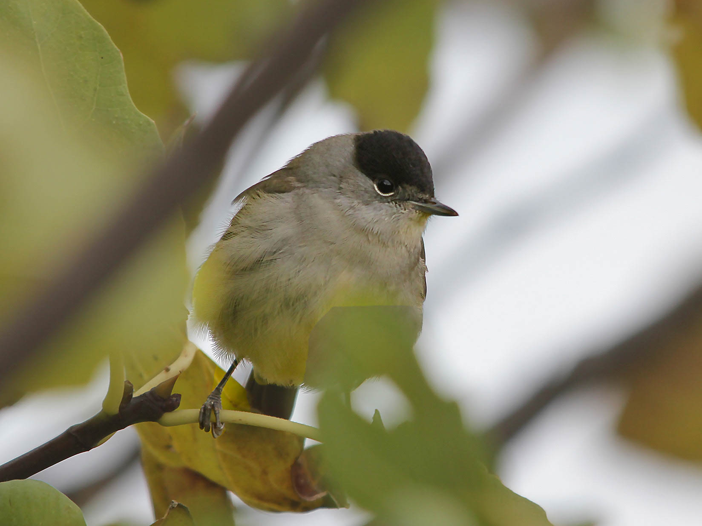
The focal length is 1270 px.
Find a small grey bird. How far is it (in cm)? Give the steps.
Pixel: (314, 261)
Opposite edges: (199, 422), (412, 141)
Apparent size = sqrt((412 - 199)^2 + (422 - 141)^2) = 353 px
Physical size ≈ 9.9 cm
Depth = focal length * physical size / apparent size = 1270 * 9.9 / 353 = 35.6 cm
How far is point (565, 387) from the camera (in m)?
0.321
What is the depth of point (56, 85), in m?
0.215
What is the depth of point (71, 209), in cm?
19.4
